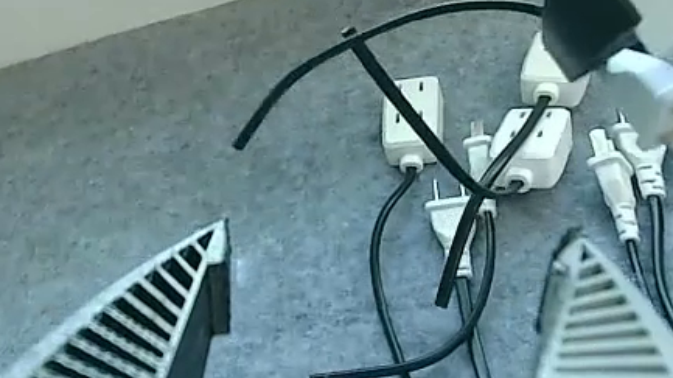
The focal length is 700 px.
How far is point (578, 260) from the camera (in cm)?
10.8
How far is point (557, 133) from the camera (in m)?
0.308
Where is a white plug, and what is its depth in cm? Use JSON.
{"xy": [406, 151], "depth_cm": 34.4}
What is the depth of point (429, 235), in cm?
31.5
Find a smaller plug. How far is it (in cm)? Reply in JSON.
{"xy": [613, 171], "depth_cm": 30.0}
